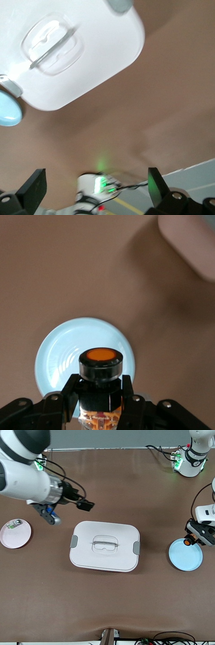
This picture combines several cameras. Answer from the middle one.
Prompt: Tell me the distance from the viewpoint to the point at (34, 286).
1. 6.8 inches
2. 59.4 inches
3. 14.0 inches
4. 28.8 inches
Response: 3

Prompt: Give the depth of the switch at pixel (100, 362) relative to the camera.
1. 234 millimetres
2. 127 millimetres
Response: 2

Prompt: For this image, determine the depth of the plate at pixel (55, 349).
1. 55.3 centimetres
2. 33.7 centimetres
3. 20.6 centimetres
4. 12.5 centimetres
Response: 2

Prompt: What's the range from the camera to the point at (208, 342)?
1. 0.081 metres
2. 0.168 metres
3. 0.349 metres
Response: 3

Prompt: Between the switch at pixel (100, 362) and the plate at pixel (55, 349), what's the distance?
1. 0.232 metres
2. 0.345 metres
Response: 1

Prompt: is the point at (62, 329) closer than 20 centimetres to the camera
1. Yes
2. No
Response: 2

